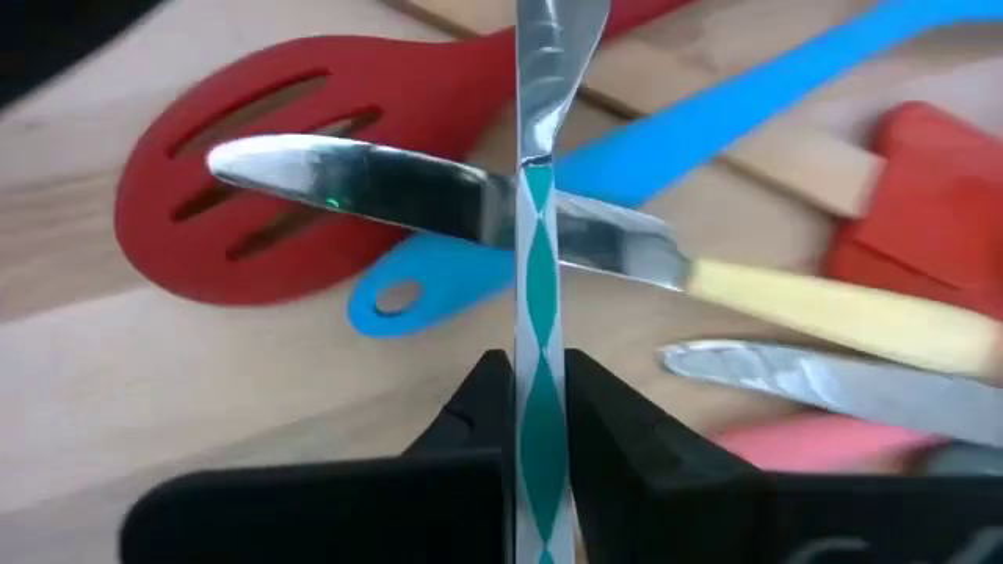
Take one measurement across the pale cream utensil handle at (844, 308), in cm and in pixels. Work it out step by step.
Physical size ≈ 1.6 cm
Opposite edges: (836, 341), (850, 285)
Size in the image = √((850 - 836)² + (341 - 285)²) = 58 px
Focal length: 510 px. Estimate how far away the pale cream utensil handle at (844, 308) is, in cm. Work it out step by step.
Distance = focal length × physical size / size in the image = 510 × 1.6 / 58 = 14.1 cm
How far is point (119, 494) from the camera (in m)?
0.125
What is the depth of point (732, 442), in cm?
15.2
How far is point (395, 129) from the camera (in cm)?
11.4
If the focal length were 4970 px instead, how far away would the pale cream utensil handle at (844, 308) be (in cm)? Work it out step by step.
Distance = focal length × physical size / size in the image = 4970 × 1.6 / 58 = 137.1 cm
